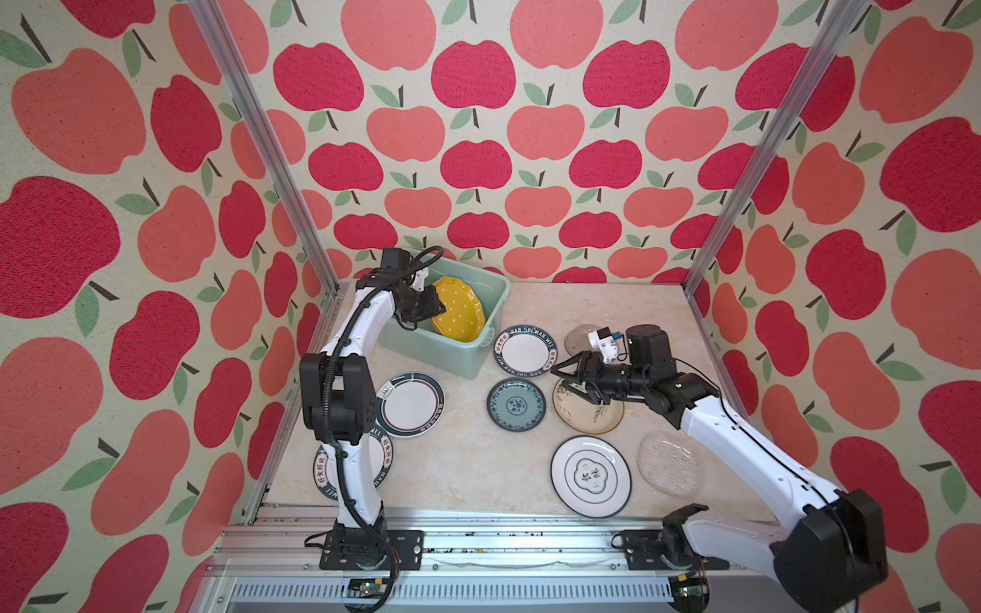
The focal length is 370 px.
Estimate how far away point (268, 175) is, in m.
0.935
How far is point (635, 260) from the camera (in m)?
1.198
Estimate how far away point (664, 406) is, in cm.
57.7
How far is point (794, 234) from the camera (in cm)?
84.6
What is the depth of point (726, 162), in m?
0.955
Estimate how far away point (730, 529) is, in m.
0.565
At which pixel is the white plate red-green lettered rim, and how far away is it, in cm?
(520, 351), 107.4 cm
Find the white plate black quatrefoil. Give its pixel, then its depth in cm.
(590, 475), 84.6 cm
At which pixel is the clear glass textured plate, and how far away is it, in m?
(670, 464), 0.869 m
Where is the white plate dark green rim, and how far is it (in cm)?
(415, 403), 95.4 cm
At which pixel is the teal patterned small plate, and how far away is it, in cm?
(516, 404), 96.0 cm
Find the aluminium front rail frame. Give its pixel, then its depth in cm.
(477, 559), 75.2 cm
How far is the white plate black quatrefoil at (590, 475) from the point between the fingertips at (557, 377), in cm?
25.8
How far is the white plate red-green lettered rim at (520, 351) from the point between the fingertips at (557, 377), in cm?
30.5
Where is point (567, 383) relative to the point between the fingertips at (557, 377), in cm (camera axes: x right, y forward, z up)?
2.2, 1.1, -1.6
